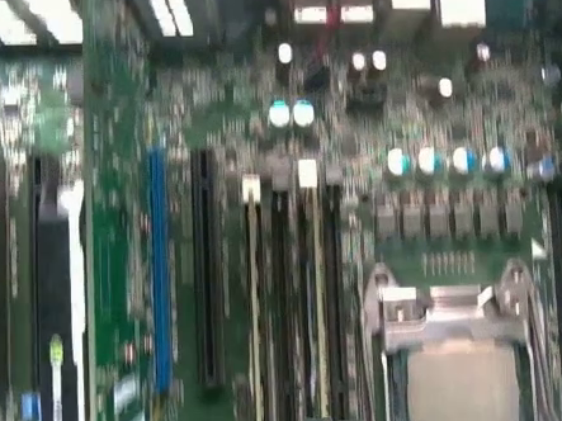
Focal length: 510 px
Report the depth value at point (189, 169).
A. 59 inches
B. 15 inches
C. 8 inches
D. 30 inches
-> C
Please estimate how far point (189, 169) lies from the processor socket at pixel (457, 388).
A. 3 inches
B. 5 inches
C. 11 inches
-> B
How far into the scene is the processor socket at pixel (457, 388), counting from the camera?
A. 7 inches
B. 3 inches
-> A
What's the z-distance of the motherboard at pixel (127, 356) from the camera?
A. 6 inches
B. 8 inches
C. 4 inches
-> A
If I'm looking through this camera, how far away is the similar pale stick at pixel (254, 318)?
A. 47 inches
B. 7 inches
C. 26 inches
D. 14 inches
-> B
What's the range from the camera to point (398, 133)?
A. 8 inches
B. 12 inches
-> A
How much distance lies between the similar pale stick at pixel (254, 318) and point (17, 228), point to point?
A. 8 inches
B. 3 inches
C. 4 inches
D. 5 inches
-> C
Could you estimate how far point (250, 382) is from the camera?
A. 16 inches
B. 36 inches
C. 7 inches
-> C
